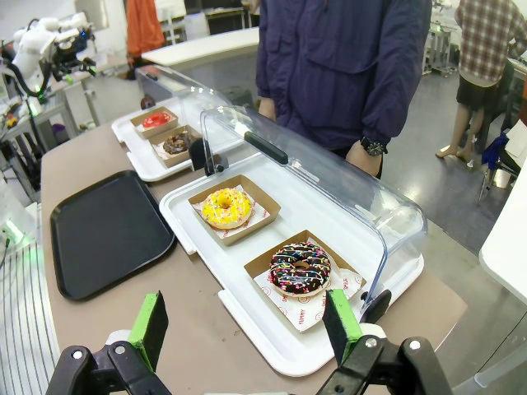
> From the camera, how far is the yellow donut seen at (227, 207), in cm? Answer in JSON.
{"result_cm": 55.9}
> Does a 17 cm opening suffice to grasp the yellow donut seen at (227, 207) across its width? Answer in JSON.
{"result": true}
